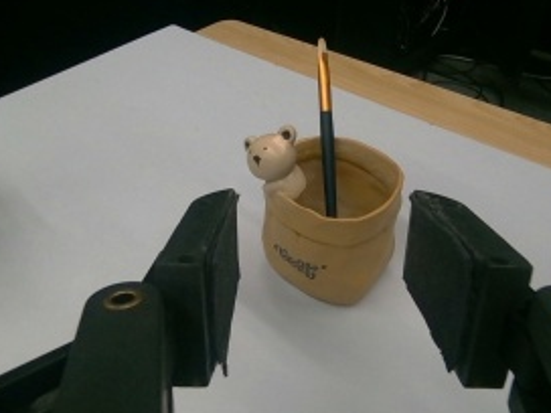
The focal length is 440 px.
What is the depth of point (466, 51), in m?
1.857
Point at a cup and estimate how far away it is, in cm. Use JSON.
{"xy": [327, 252], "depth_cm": 23.9}
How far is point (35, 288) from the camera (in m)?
0.301
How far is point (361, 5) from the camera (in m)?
1.507
